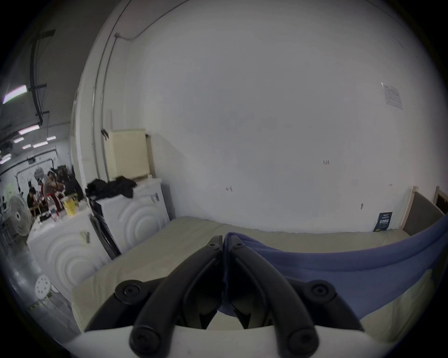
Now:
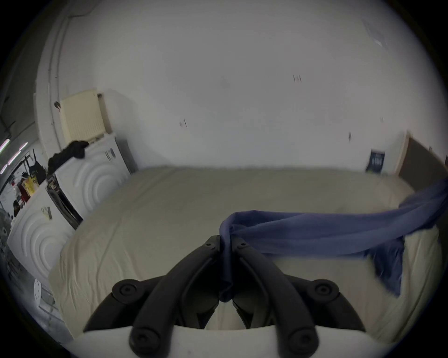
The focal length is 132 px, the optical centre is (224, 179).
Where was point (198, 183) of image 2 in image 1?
hidden
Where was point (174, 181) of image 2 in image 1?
hidden
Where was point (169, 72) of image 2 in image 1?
[226, 144]
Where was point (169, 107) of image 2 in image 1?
[220, 175]
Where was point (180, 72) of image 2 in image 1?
[236, 148]
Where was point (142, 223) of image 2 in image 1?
hidden
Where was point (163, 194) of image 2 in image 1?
hidden
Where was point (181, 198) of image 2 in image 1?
hidden
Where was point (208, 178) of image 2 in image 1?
hidden
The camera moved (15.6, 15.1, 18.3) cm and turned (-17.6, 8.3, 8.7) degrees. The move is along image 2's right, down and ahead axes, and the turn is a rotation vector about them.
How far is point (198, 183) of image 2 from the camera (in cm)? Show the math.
Same point in image 1: hidden, so can't triangulate
Estimated depth ≈ 52.7 cm
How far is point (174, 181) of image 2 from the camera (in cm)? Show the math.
Same point in image 1: hidden, so can't triangulate
Estimated depth ≈ 56.5 cm
